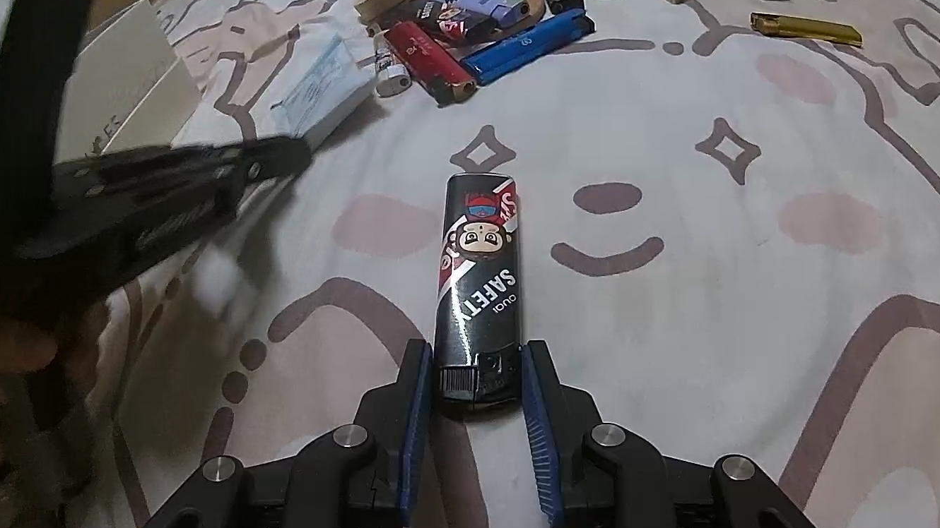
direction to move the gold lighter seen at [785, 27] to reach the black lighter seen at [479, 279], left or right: left
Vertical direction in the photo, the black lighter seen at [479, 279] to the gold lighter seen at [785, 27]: up.
